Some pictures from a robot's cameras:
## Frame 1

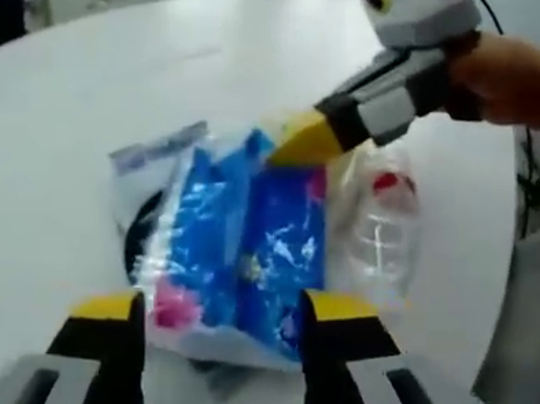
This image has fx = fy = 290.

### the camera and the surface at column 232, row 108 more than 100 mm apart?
Yep.

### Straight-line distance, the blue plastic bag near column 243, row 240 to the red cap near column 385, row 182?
124 mm.

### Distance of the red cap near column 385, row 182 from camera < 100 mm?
Nope.

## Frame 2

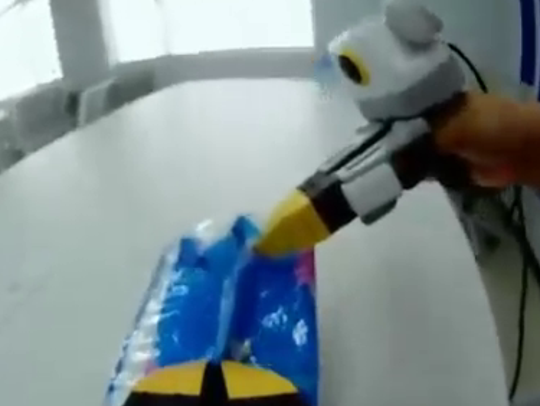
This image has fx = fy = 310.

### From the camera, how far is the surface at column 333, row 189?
177 mm.

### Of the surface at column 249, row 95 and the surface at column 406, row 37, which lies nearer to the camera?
The surface at column 406, row 37.

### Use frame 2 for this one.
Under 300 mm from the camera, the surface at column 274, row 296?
Yep.

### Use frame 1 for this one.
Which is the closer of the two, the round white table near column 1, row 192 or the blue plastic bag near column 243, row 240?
The blue plastic bag.

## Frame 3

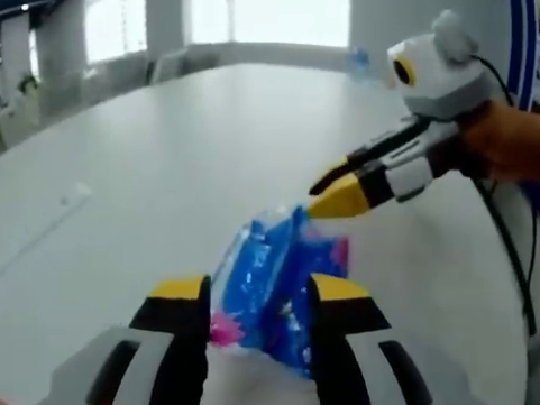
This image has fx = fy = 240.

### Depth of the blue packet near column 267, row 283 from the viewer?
153 mm.

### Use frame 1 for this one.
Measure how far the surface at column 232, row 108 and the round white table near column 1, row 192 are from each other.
288 mm.

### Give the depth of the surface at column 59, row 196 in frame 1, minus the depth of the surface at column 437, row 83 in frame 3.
95 mm.

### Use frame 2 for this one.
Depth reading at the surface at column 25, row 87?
2531 mm.

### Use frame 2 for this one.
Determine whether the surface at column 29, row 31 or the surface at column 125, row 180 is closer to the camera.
The surface at column 125, row 180.

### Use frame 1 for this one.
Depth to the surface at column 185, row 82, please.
382 mm.

